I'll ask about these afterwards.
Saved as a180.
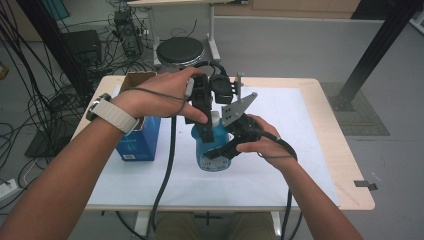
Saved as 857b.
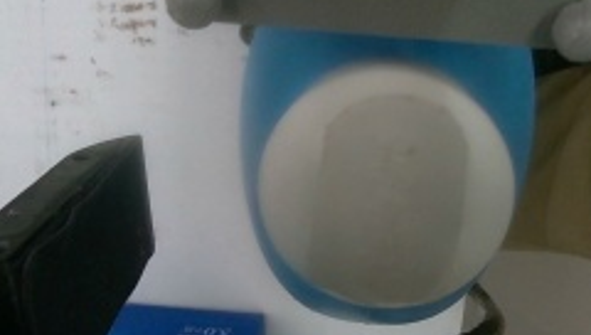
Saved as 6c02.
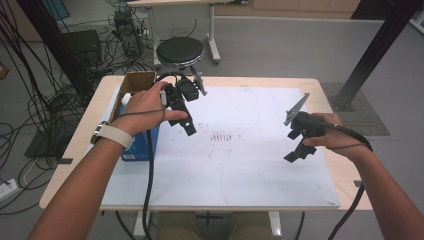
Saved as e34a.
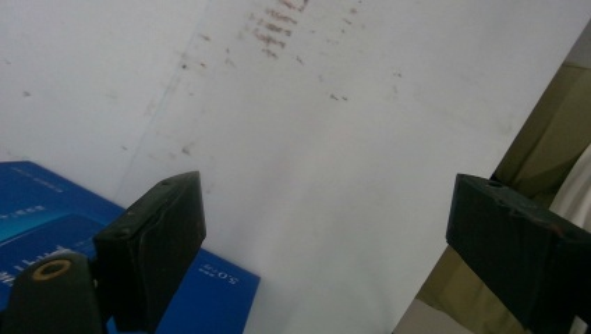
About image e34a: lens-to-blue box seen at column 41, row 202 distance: 9.1 inches
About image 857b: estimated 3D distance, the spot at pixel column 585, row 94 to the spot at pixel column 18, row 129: 17.8 inches
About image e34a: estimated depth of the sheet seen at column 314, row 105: 10.8 inches
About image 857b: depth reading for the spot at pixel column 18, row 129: 14.8 inches
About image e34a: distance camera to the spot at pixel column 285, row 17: 10.5 inches
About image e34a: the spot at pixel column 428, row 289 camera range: 15.7 inches
